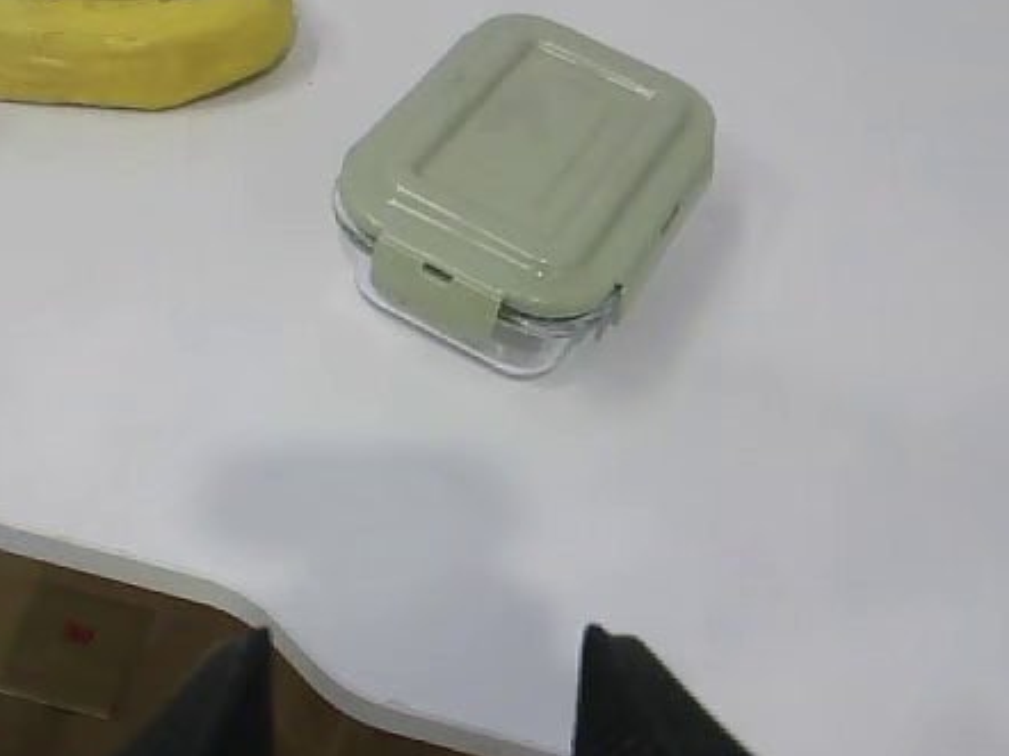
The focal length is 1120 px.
**Judging by the image, how wide do you think the lunch box located at column 526, row 183 is? (Unit: mm) A rough figure will do. Say it as you would aloud.**
one hundred nine millimetres

**Along the viewing direction, how far away is the lunch box located at column 526, row 183? (Unit: mm) A rough figure will do. Say it as you would aloud.**
three hundred eighty-three millimetres

